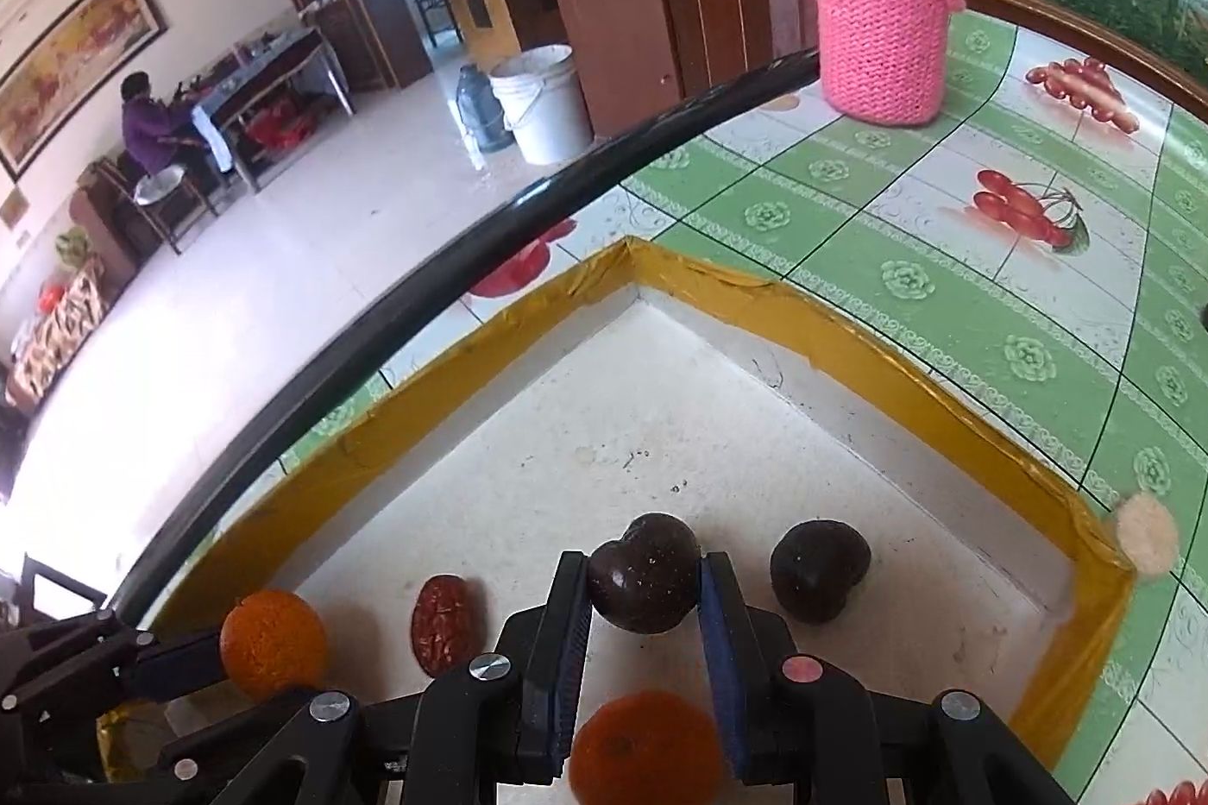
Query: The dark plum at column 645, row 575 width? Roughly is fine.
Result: ~0.03 m.
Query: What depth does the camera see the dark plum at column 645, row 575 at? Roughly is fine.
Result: ~0.11 m.
